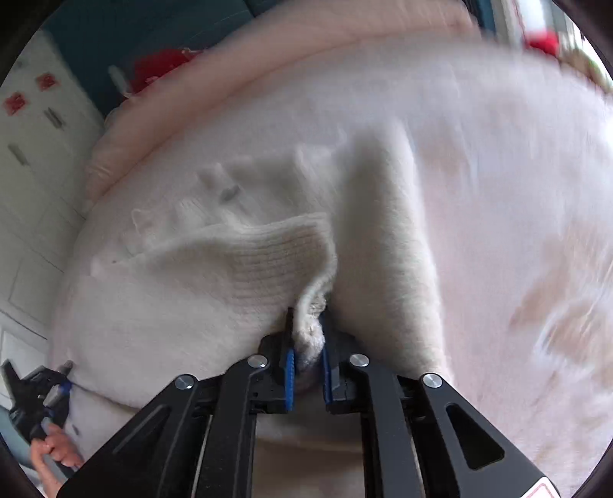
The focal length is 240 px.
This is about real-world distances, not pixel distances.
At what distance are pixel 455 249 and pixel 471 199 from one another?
0.168 feet

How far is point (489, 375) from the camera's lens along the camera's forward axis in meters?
0.083

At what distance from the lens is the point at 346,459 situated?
81 millimetres

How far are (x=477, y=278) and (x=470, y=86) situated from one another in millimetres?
381

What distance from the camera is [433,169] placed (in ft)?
0.573

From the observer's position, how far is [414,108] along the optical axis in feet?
0.812

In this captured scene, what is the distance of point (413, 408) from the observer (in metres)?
0.064

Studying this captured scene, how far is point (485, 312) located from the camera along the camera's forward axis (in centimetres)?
10.2

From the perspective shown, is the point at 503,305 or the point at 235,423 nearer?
the point at 235,423

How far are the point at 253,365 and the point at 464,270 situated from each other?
0.410 ft

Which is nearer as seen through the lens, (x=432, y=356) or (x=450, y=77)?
(x=432, y=356)

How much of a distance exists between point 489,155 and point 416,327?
193 millimetres

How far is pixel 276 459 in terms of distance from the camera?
90 millimetres

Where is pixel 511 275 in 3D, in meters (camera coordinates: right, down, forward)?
(0.123, 0.011, 0.105)

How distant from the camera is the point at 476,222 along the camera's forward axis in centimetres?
13.3

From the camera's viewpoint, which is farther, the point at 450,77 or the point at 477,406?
the point at 450,77

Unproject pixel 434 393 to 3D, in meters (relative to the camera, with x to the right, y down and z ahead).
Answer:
(0.040, 0.044, 0.060)

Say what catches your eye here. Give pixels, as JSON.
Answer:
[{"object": "sweater", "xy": [215, 291]}]
